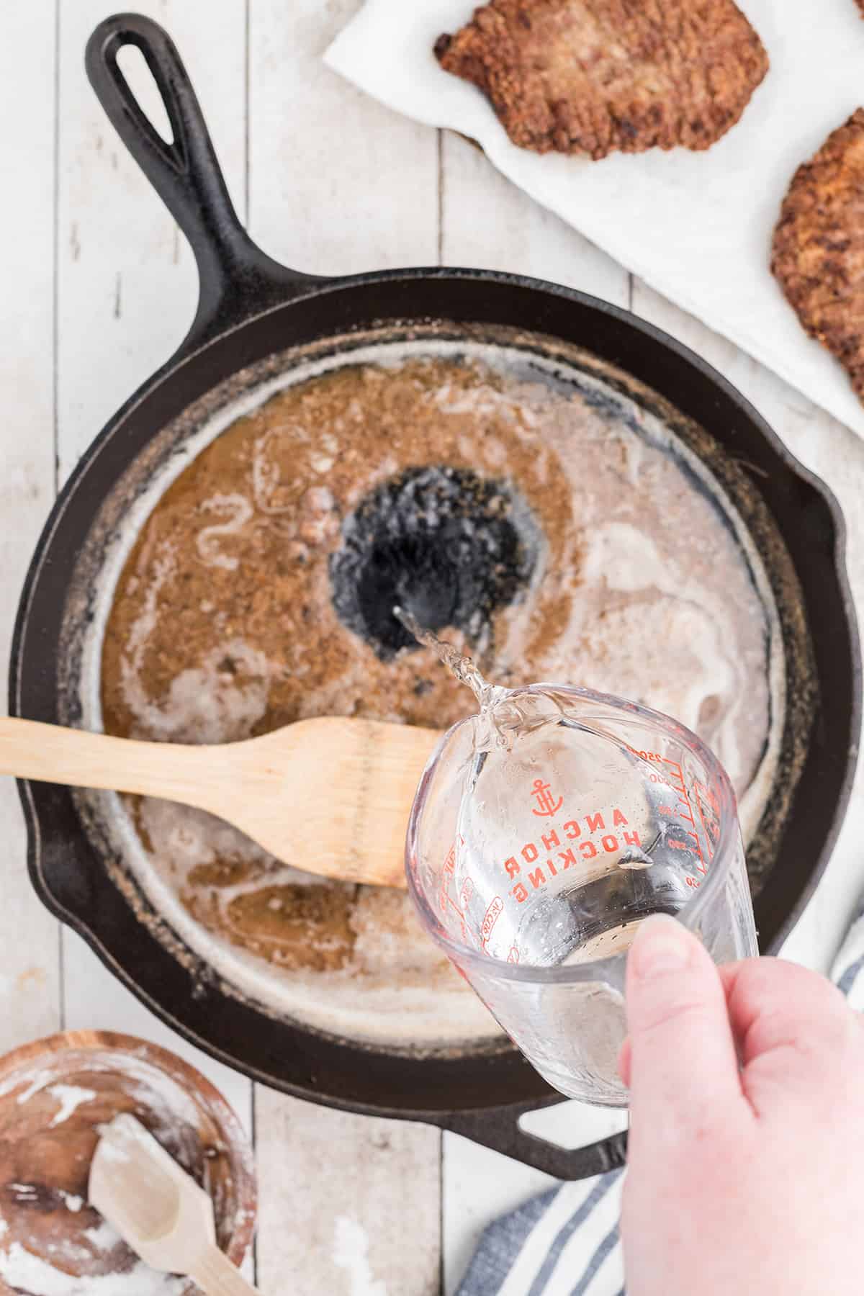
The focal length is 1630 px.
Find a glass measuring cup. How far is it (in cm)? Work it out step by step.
Position in the image: (573, 863)
Edges: (569, 1096), (577, 688)
Size in the image = √((577 − 569)² + (1096 − 688)²) = 408 px
Real size ≈ 12.9 cm
Distance = focal length × real size ÷ size in the image = 1630 × 12.9 ÷ 408 = 51.5 cm
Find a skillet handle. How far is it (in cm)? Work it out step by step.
Position in the image: (188, 179)
Edges: (110, 19), (253, 314)
Size in the image = √((253 − 110)² + (314 − 19)²) = 328 px
Real size ≈ 10.6 cm
Distance = focal length × real size ÷ size in the image = 1630 × 10.6 ÷ 328 = 52.7 cm
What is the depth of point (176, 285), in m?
0.592
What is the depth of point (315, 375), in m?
0.587
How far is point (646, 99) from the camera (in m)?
0.567
